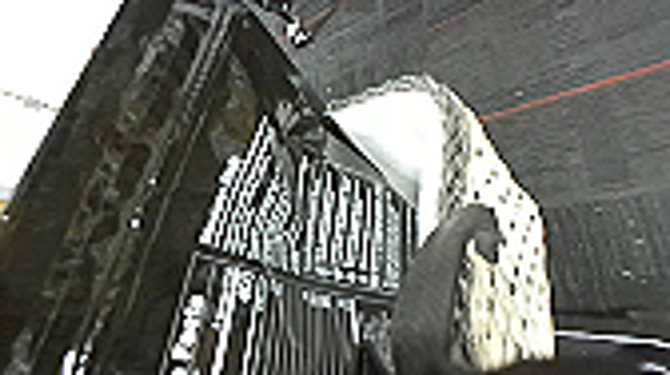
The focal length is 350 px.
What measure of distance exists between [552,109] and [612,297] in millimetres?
389

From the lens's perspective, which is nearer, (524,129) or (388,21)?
(524,129)

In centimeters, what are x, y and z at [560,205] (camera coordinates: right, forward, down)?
(47.5, 70.0, 3.0)

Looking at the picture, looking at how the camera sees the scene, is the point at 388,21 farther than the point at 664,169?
Yes

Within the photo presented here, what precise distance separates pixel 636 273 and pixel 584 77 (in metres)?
0.396

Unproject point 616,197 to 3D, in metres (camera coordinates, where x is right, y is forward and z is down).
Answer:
(0.545, 0.648, 0.013)

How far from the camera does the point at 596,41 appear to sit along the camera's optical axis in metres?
0.715

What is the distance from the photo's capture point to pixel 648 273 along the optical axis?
59.7 centimetres

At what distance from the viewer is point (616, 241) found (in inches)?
24.96

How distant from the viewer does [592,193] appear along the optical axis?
2.206 feet

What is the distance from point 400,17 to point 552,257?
2.577 feet

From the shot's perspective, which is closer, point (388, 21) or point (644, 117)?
point (644, 117)

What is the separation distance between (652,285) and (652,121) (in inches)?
11.73

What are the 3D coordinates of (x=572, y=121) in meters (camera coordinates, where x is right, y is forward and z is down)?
(0.513, 0.719, -0.143)

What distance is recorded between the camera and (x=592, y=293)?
63.8cm

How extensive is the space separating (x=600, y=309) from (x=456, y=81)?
1.927 feet

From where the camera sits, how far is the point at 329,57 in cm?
121.7

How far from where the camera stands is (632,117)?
0.659 metres

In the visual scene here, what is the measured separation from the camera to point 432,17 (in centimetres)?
98.4

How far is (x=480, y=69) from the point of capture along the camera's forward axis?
86.3 centimetres

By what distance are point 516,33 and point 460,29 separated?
0.147 metres
